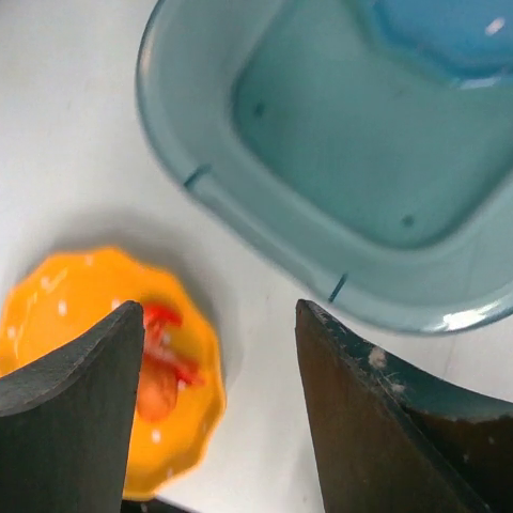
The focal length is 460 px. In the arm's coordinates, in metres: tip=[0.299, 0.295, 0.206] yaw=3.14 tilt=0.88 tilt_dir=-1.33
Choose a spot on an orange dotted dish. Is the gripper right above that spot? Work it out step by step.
Orange dotted dish: at (79, 283)
Spot straight below the gripper: (294, 271)
Error right in the image ≈ -0.165 m
Error up in the image ≈ -0.010 m
Image right, in the arm's axes = (cos(yaw), sin(yaw)) = (cos(3.14), sin(3.14)) = (-1.000, 0.002)
Image up, in the arm's axes = (-sin(yaw), cos(yaw)) = (-0.002, -1.000)
Move = error right · image right + error up · image up = -0.165 · (-1.000, 0.002) + (-0.010) · (-0.002, -1.000) = (0.165, 0.010) m
Target = tip + move = (0.299, 0.295) + (0.165, 0.010) = (0.464, 0.305) m
Length of the move = √(0.165² + 0.010²) = 0.165 m
Lined up (within 0.02 m)? 0.165 ≥ 0.02, so no
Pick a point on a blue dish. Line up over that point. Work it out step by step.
Blue dish: at (488, 42)
Spot straight below the gripper: (294, 271)
Error right in the image ≈ 0.120 m
Error up in the image ≈ 0.142 m
Image right, in the arm's axes = (cos(yaw), sin(yaw)) = (cos(3.14), sin(3.14)) = (-1.000, 0.002)
Image up, in the arm's axes = (-sin(yaw), cos(yaw)) = (-0.002, -1.000)
Move = error right · image right + error up · image up = 0.120 · (-1.000, 0.002) + 0.142 · (-0.002, -1.000) = (-0.120, -0.142) m
Target = tip + move = (0.299, 0.295) + (-0.120, -0.142) = (0.179, 0.153) m
Length of the move = √((-0.120)² + (-0.142)²) = 0.186 m
Lined up already (within 0.02 m)? 0.186 ≥ 0.02, so no
